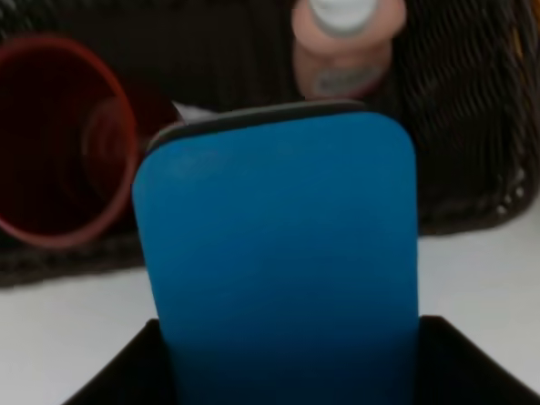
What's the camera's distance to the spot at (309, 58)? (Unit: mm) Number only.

262

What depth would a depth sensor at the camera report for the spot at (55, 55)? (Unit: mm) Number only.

243

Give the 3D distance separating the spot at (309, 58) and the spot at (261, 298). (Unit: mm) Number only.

175

